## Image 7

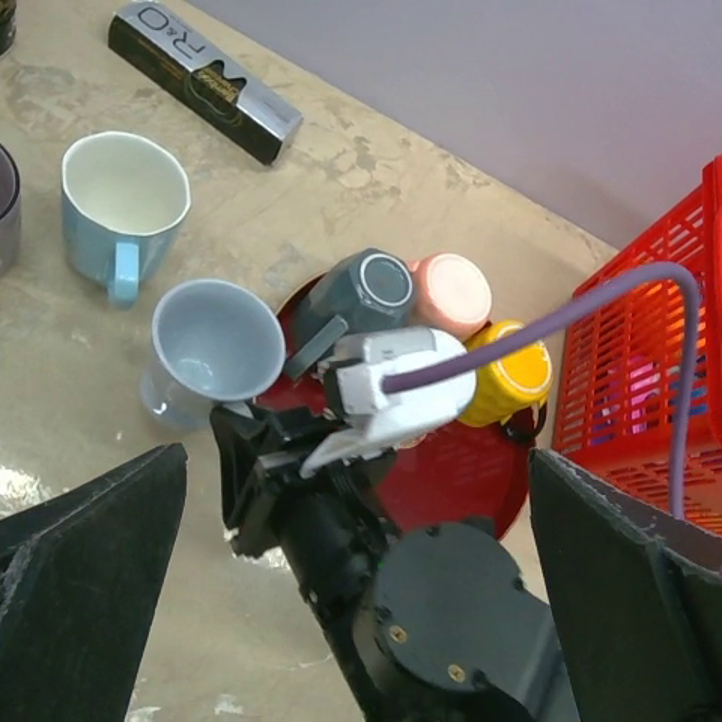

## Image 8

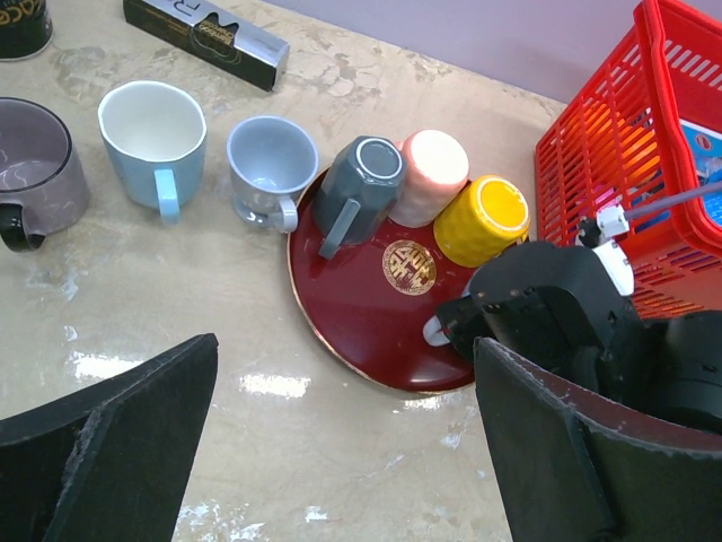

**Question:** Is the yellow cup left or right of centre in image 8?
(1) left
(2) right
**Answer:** (2) right

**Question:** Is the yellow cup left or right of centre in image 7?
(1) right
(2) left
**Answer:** (1) right

